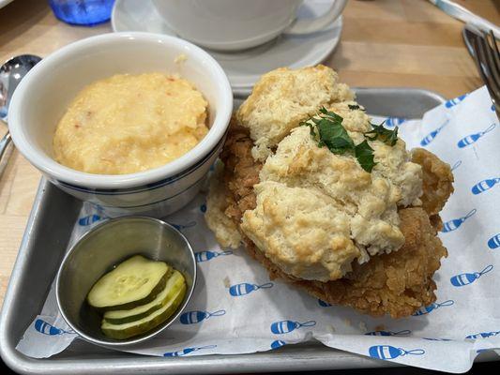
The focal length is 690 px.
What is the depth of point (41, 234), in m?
0.350
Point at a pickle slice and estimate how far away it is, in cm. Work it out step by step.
Pixel: (145, 321)
Edges: (107, 336), (183, 299)
Size in the image = sqrt((183 - 107)**2 + (336 - 299)**2) = 85 px
True size ~ 3.8 cm
Depth = focal length * true size / size in the image = 690 * 3.8 / 85 = 30.8 cm
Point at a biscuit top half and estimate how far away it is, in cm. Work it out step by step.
Pixel: (321, 180)
Edges: (281, 69), (349, 270)
Size in the image = sqrt((349 - 281)**2 + (270 - 69)**2) = 212 px
True size ~ 9.5 cm
Depth = focal length * true size / size in the image = 690 * 9.5 / 212 = 30.9 cm
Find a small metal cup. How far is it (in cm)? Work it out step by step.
Pixel: (110, 256)
Edges: (61, 310), (175, 230)
Size in the image = sqrt((175 - 61)**2 + (310 - 230)**2) = 139 px
True size ~ 6.9 cm
Depth = focal length * true size / size in the image = 690 * 6.9 / 139 = 34.3 cm
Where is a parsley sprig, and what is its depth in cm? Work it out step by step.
Pixel: (342, 140)
Edges: (300, 123), (392, 145)
Size in the image = sqrt((392 - 300)**2 + (145 - 123)**2) = 95 px
True size ~ 4.4 cm
Depth = focal length * true size / size in the image = 690 * 4.4 / 95 = 32.0 cm
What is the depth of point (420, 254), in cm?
31.5
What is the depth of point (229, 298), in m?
0.342
